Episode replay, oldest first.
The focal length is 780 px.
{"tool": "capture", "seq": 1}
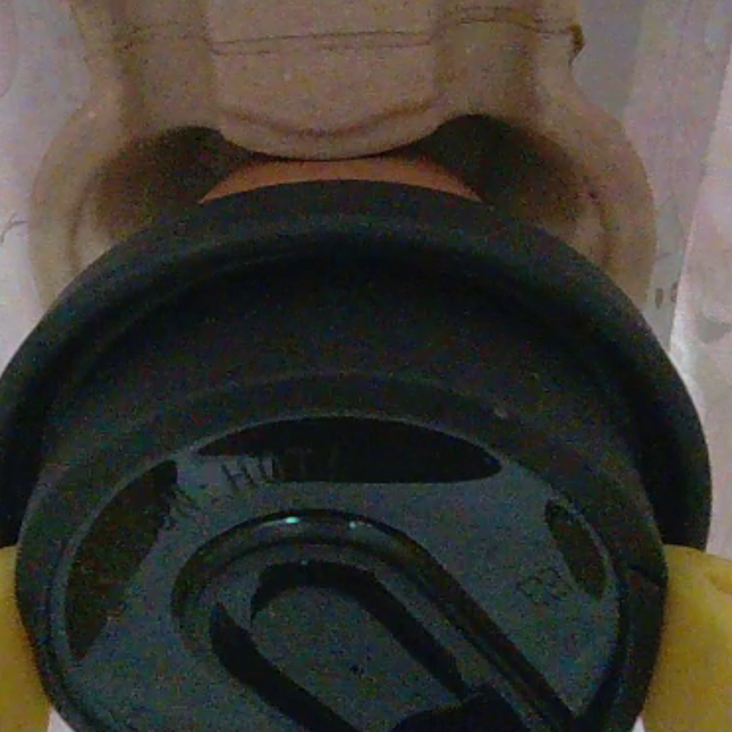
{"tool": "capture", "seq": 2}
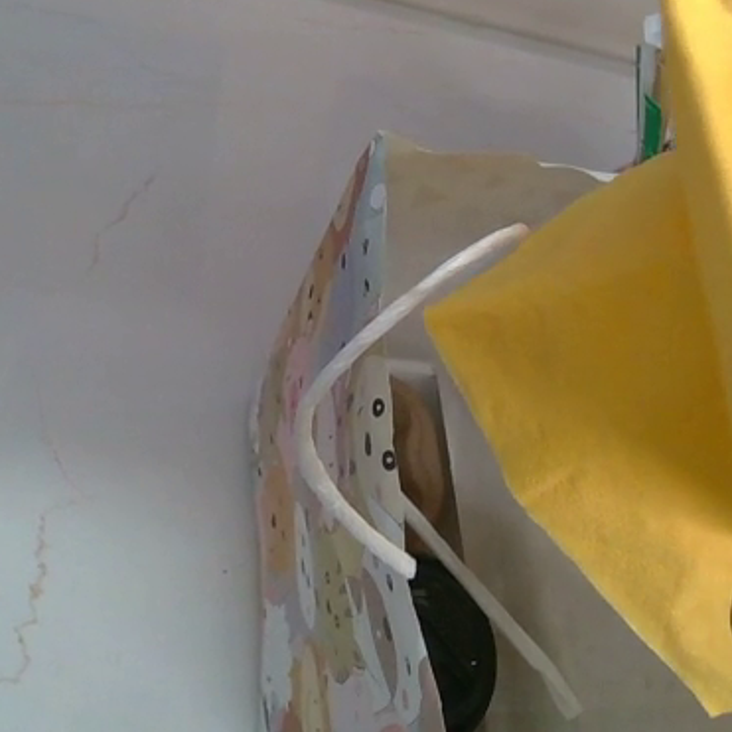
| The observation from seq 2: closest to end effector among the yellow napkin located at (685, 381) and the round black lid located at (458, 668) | the yellow napkin |
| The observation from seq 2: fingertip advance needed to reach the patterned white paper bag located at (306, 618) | 15.3 centimetres |
